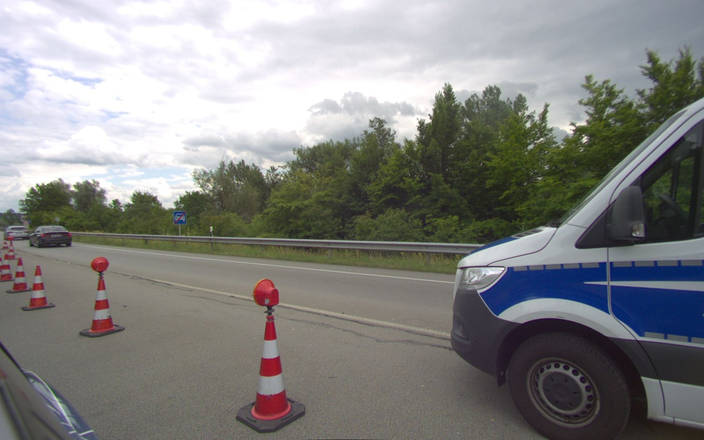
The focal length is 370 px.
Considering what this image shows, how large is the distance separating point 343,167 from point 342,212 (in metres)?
5.10

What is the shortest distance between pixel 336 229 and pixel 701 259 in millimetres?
17448

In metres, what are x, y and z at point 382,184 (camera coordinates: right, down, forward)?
(1.83, -1.71, 18.60)

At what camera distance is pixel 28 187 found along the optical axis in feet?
235

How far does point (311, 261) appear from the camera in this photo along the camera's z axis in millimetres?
13432

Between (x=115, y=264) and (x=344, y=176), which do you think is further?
(x=344, y=176)

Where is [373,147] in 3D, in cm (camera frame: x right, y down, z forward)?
(159, -415, 2197)

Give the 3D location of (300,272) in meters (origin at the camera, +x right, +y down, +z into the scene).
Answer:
(-1.35, 1.54, 10.82)

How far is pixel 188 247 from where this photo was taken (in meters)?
19.6

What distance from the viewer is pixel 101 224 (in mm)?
65081

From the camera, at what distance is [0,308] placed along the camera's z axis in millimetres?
6559

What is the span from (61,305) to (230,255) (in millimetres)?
9575

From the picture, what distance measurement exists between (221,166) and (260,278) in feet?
152

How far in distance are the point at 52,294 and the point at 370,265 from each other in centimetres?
822

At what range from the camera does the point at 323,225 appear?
63.7 ft

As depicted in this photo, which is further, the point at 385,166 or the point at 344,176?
the point at 344,176

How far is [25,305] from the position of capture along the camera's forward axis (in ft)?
22.6

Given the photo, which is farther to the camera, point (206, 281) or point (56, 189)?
point (56, 189)

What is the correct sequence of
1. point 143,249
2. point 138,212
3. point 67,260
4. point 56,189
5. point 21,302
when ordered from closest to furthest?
point 21,302 < point 67,260 < point 143,249 < point 138,212 < point 56,189

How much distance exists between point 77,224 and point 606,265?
7481cm

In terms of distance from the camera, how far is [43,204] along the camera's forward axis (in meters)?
72.8

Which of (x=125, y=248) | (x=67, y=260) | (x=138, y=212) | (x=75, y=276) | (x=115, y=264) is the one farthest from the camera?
(x=138, y=212)

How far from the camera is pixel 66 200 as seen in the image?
75382mm
